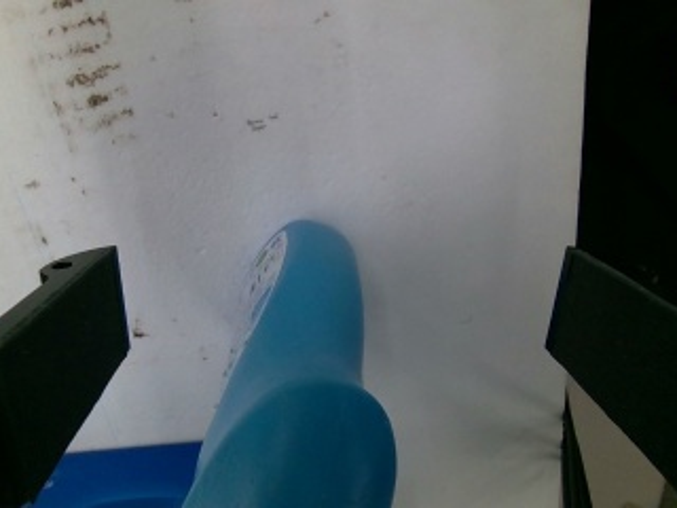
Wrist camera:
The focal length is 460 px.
am i right that the spot at pixel (521, 441) is further from camera than the spot at pixel (371, 195)
Yes or no? Answer: Yes.
Compute the depth of the spot at pixel (381, 348) in camera coordinates. In m, please. Answer: 0.285 m.
Depth estimate for the spot at pixel (70, 106), please. In m, please. Answer: 0.221 m.
Which one is more in the foreground, the spot at pixel (24, 32) or the spot at pixel (15, 299)? Answer: The spot at pixel (24, 32).
Camera-to-spot at pixel (415, 75) range? In m, please. Answer: 0.229 m.
